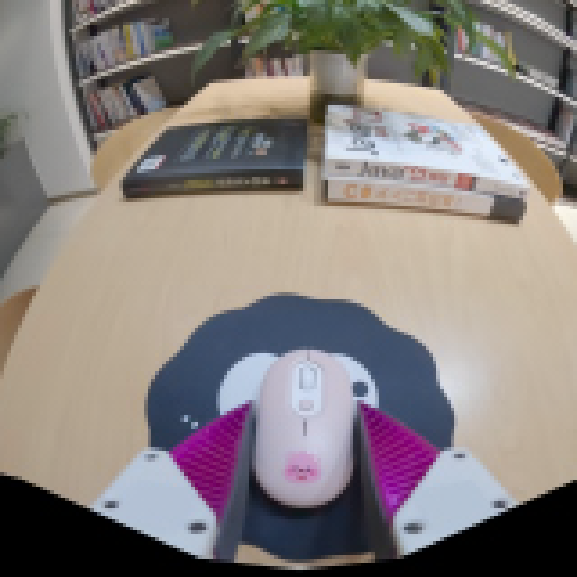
Seen from the camera, the surface at (x=376, y=174) lies at a depth of 32 centimeters.
From the lens, the surface at (x=171, y=228) is about 34 centimeters away.
The depth of the surface at (x=488, y=66) is 113 centimeters.
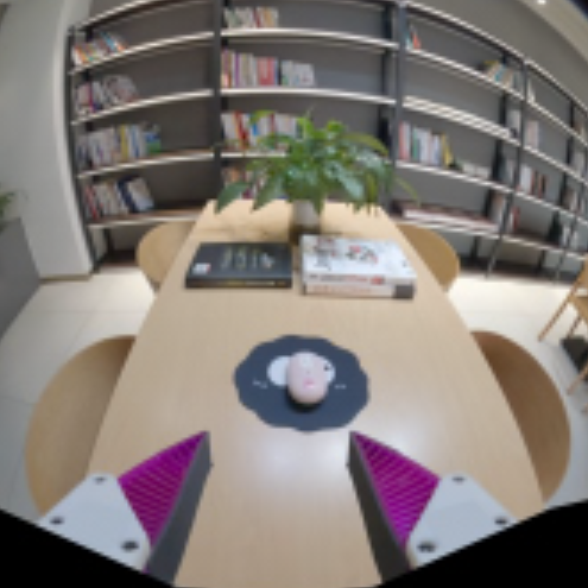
Seen from the camera, the surface at (x=162, y=165) lies at a depth of 207 centimeters.
From the lens, the surface at (x=144, y=308) is about 187 centimeters away.
The depth of the surface at (x=130, y=482) is 9 centimeters.
